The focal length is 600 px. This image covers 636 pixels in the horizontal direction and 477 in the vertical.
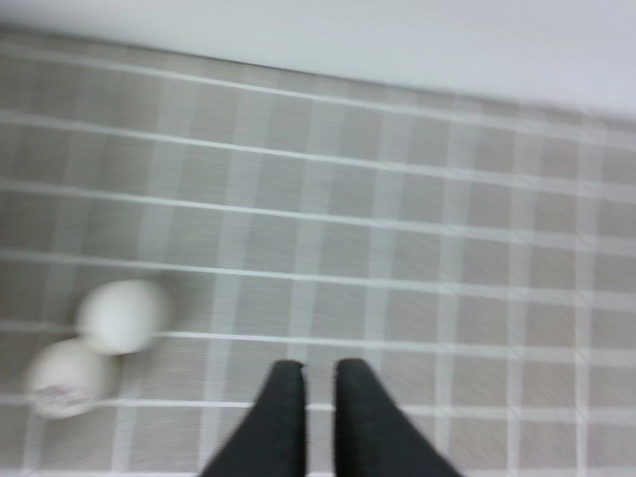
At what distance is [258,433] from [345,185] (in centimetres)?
31.6

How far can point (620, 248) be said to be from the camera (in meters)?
0.43

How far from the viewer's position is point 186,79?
384 mm

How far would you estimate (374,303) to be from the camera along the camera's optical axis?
1.267 ft

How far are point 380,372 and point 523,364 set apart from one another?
0.10 meters

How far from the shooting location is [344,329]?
0.38 m

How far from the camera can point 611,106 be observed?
1.403ft

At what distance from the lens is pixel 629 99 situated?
41.4 cm

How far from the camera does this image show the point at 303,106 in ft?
1.30

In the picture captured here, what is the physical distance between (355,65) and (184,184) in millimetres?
131

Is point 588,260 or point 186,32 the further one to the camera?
point 588,260

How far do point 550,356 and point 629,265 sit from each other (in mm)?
90

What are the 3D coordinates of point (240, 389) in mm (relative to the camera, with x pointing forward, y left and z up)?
(361, 47, -91)

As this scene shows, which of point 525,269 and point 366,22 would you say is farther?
point 525,269

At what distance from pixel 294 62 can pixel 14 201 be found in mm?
189

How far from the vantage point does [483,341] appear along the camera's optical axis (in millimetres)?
397

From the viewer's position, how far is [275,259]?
1.239 feet

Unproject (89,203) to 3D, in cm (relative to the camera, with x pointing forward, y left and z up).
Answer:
(36.0, 13.8, 2.1)

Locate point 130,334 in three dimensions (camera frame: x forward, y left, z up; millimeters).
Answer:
(324, 102, -52)

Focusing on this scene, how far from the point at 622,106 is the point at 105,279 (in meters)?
0.36
